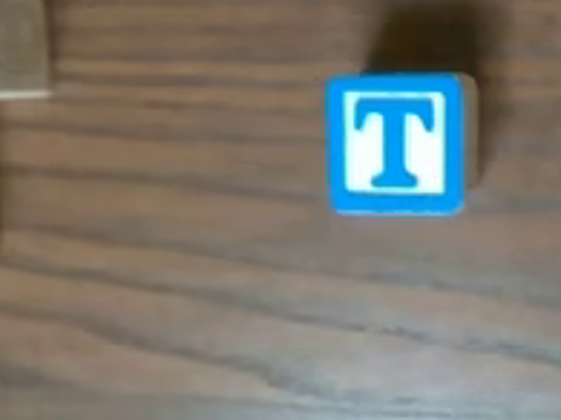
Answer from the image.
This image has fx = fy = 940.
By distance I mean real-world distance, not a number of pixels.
Between the spot at (338, 352) and the spot at (372, 309), the distance is 1.6cm.
In this image, the depth of the spot at (142, 309) is roughly 26.7cm.
Looking through the camera, the spot at (33, 312) is about 27.8cm away.
The camera depth at the spot at (338, 352) is 25.0cm.
